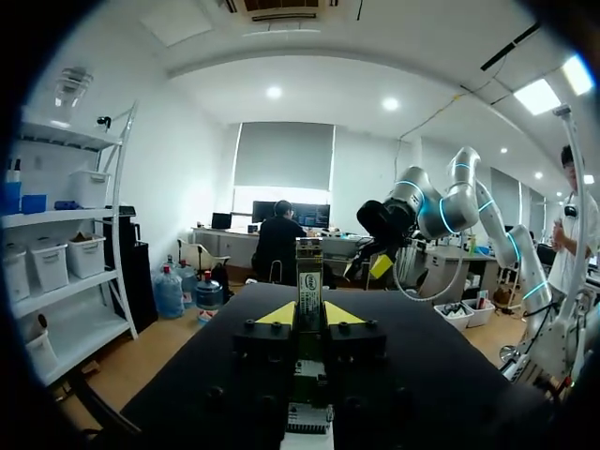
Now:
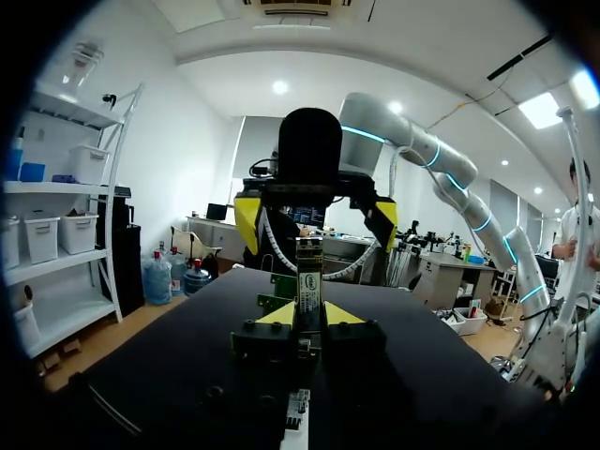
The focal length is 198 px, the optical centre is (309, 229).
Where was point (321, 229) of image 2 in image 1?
[326, 230]
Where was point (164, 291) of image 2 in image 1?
[176, 304]
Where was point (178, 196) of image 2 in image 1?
[182, 208]
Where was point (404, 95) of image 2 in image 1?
[398, 91]
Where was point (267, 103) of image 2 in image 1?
[263, 108]
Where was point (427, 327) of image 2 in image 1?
[433, 329]
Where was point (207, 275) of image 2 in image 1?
[218, 286]
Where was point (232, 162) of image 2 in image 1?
[232, 170]
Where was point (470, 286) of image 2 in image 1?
[477, 277]
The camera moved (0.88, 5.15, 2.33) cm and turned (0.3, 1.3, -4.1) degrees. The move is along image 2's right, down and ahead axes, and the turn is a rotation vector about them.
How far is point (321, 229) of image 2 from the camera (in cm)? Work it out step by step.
In image 1: (326, 230)
Lens distortion: small
With the camera's turn undone = (326, 230) rotated by (-0.3, -1.3, 4.1) degrees = (321, 232)
Parallax in y = 232 - 229 = 3 px, too small to triangulate
Estimated depth: about 293.4 cm
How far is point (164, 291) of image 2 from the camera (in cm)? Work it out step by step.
In image 1: (176, 304)
Lens distortion: too large to triangulate
Estimated depth: about 136.2 cm
